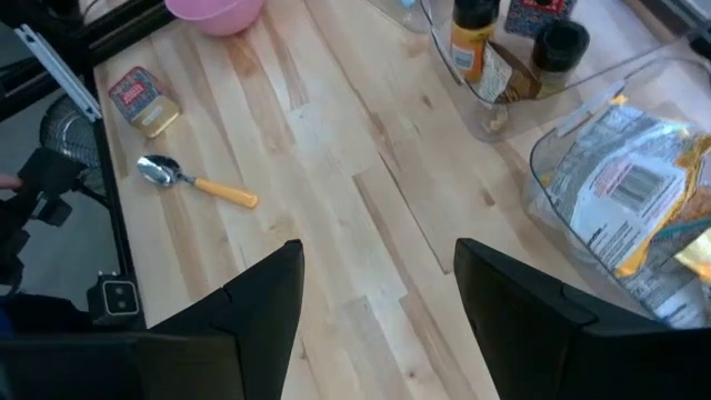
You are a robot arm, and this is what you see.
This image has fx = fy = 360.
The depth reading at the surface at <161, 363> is 4 centimeters.
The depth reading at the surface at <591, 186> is 29 centimeters.
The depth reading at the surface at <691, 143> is 26 centimeters.
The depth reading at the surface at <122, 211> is 52 centimeters.
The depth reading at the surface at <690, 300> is 30 centimeters.
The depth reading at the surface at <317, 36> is 52 centimeters.
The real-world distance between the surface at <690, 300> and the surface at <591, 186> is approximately 13 centimeters.
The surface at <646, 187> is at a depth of 26 centimeters.
